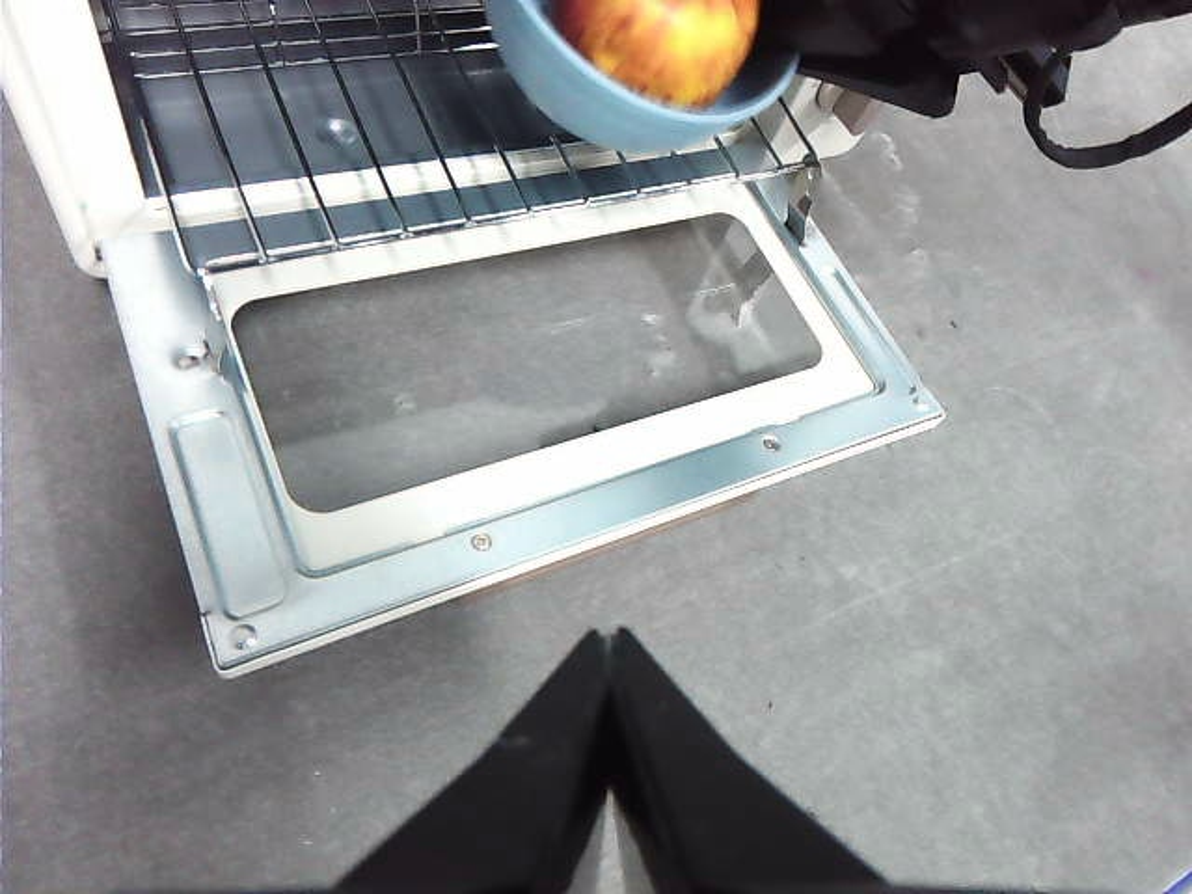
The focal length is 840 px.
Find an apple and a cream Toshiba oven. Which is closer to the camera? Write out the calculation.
Apple: pixel (677, 51), depth ≈ 27.3 cm
Cream Toshiba oven: pixel (453, 345), depth ≈ 36.9 cm
Comparison: 27.3 < 36.9
Closer: apple
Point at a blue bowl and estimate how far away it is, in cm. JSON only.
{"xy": [609, 116], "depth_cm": 27.9}
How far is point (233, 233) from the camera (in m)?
0.317
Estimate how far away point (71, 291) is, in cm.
33.7
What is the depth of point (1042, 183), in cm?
53.9
